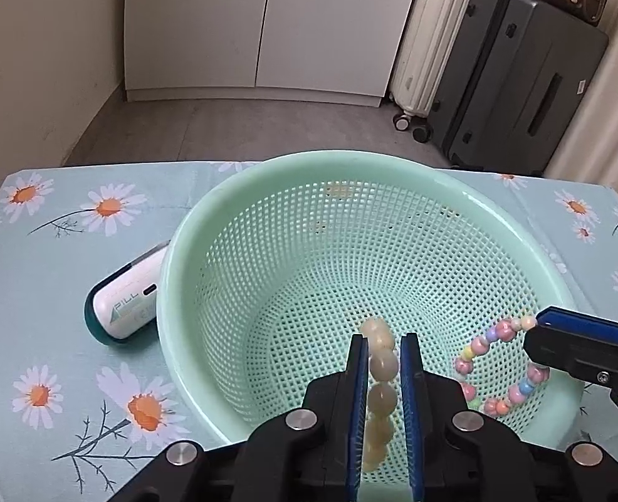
Operator: How far do you reckon pixel (199, 9) is from the white pill case at (125, 298)?
Robot: Approx. 124.4 centimetres.
Operator: Camera-to-white pill case at (125, 298) range?
Robot: Approx. 20.2 centimetres.
Operator: What's the distance from my viewpoint to pixel (452, 121)?
Robot: Approx. 110.3 centimetres.
